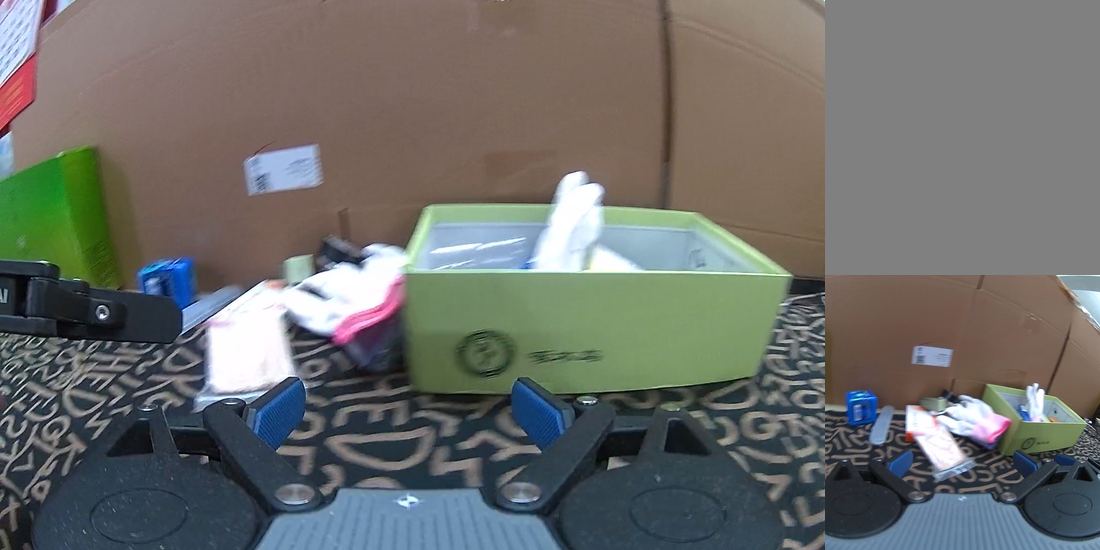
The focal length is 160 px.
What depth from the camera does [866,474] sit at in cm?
7.8

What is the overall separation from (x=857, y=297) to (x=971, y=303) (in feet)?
0.784

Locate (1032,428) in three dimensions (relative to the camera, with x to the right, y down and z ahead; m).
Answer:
(0.131, 0.030, 0.276)

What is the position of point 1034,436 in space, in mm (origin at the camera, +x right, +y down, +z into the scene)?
(147, 48, 293)

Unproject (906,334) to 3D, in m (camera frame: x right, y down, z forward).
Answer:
(-0.113, -0.156, 0.275)

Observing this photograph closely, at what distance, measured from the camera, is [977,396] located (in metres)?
0.408

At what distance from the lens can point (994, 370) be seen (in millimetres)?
382

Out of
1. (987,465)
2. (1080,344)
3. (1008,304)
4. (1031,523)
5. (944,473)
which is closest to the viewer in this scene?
(1031,523)

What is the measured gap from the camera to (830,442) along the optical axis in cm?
19.6

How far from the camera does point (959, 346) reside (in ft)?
1.062

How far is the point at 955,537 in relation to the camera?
1.47 inches

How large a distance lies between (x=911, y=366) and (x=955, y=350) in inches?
3.97

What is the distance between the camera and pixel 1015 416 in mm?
276

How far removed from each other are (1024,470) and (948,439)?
0.591 ft

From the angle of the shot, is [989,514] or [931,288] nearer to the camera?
[989,514]

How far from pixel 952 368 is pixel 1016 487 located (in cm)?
31.6

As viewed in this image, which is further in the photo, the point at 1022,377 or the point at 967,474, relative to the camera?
the point at 1022,377

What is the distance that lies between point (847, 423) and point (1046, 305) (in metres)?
0.561

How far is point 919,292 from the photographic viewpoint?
0.233 metres

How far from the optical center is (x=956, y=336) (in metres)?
0.309

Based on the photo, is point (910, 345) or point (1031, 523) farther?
point (910, 345)

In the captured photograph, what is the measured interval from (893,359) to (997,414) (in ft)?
0.796

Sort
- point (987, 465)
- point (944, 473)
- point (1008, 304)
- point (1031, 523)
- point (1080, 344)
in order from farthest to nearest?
point (1080, 344) > point (1008, 304) > point (987, 465) > point (944, 473) > point (1031, 523)
